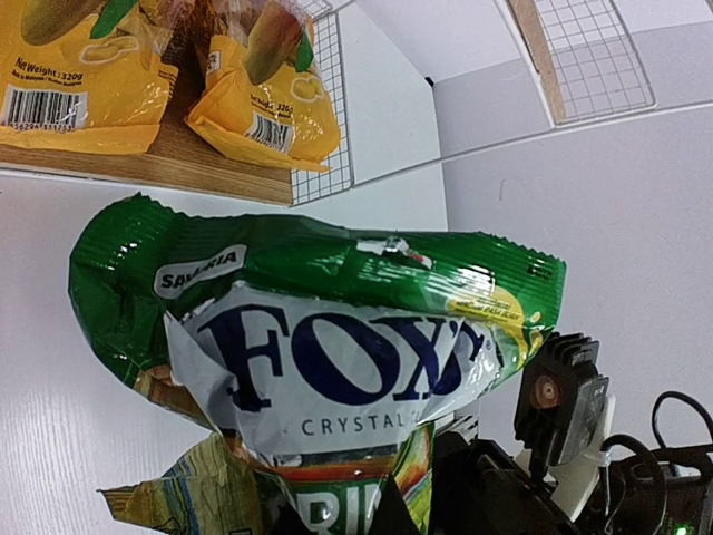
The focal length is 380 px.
The bag at [323, 334] is how far from the camera? Use centimeters. roughly 7.0 cm
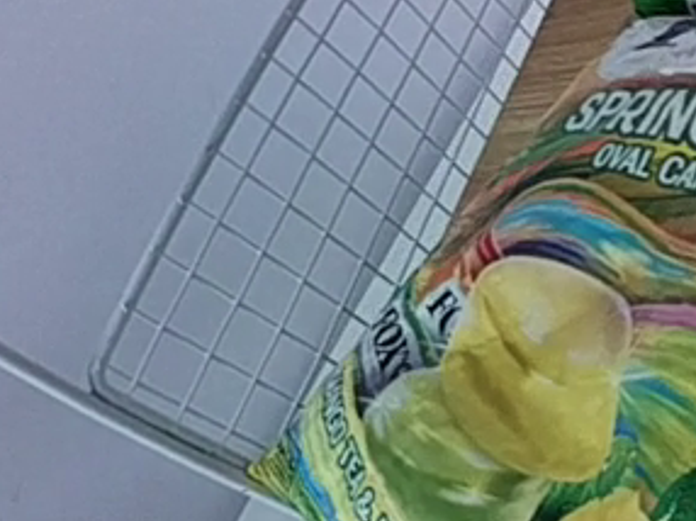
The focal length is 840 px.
Pixel [52, 195] is how far from the camera? Use centimeters. roughly 54.0 cm
